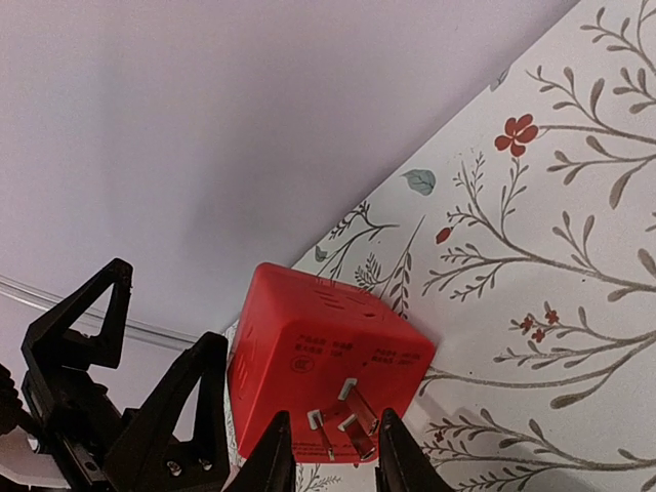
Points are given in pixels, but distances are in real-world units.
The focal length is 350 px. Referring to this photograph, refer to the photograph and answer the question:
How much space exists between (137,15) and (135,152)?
0.315ft

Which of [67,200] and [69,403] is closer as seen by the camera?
[69,403]

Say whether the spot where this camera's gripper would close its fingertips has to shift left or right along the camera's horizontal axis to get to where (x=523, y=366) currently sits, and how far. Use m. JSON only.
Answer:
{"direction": "right", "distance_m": 0.054}

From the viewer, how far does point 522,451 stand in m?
0.07

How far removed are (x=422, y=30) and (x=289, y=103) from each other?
0.07 m

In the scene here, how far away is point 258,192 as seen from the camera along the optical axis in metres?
0.22

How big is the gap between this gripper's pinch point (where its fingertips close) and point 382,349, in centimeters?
3.0

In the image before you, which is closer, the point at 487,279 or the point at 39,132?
the point at 487,279

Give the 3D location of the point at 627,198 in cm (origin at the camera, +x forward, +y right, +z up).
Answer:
(6.7, 7.7, 1.2)

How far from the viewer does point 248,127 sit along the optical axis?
17.4cm

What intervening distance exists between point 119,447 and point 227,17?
17.8 cm

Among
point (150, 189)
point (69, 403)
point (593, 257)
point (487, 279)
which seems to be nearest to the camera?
point (593, 257)

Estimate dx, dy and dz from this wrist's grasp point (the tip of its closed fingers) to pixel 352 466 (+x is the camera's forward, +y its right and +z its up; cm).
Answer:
(4.6, 0.9, -5.0)

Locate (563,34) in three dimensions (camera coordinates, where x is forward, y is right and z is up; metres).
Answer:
(0.093, 0.087, 0.078)

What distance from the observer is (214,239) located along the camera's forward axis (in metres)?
0.28

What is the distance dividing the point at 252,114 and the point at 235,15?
0.179 feet

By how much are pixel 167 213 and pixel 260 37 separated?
0.17 meters

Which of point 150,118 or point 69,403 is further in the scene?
point 150,118

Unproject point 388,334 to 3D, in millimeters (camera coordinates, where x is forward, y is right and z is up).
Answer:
(111, 19, -30)

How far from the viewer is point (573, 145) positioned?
0.09m

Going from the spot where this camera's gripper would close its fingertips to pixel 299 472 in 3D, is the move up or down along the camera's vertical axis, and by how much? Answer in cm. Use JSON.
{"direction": "down", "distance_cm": 8.4}

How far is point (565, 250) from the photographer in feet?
0.27

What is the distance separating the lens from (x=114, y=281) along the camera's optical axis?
0.18 meters

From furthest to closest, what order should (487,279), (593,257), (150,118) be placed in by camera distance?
(150,118) > (487,279) > (593,257)

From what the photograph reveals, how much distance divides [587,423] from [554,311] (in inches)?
1.28

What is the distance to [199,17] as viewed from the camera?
118 mm

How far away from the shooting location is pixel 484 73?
5.10 inches
